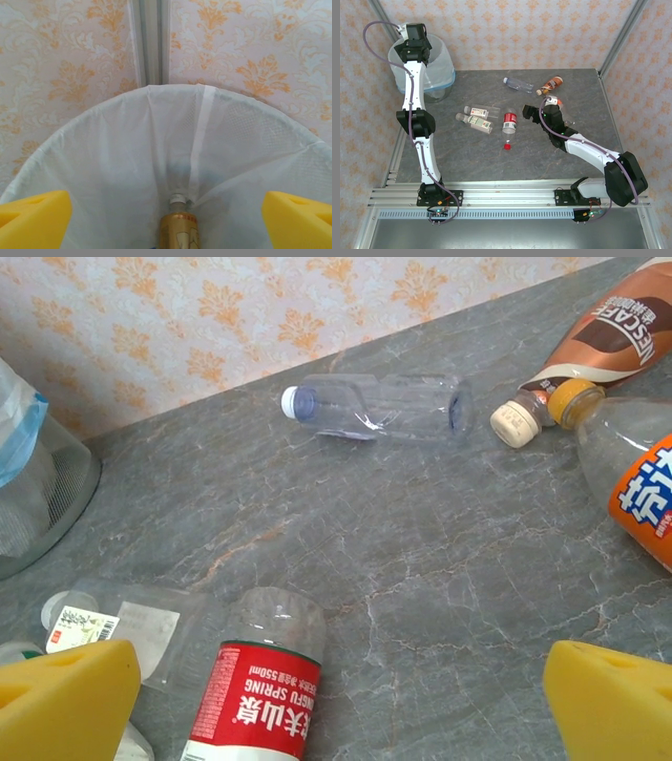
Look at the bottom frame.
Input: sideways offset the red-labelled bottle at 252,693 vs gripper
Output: left by 48 millimeters
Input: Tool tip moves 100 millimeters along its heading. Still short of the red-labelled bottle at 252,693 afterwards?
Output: no
